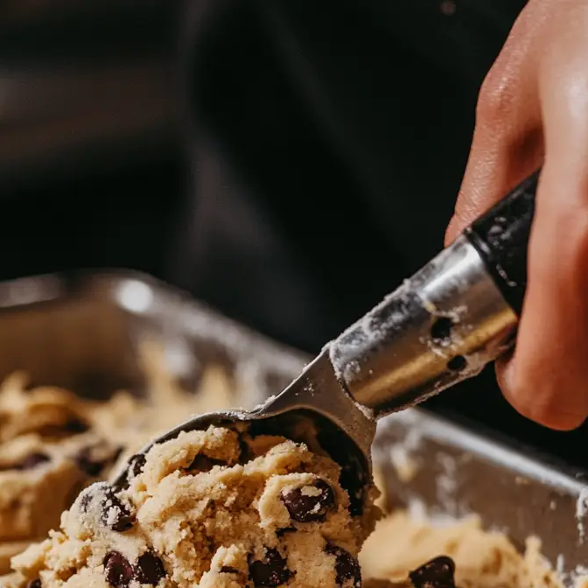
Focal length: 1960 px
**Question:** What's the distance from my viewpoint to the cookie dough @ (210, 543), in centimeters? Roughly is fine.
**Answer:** about 42 centimeters

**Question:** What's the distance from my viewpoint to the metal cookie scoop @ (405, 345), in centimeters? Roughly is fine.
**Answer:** about 40 centimeters

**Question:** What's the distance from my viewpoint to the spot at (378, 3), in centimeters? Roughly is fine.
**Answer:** about 54 centimeters

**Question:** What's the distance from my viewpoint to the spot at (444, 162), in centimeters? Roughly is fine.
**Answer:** about 54 centimeters

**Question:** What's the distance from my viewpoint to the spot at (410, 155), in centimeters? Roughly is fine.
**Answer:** about 55 centimeters

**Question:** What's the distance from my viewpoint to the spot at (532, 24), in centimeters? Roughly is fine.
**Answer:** about 40 centimeters

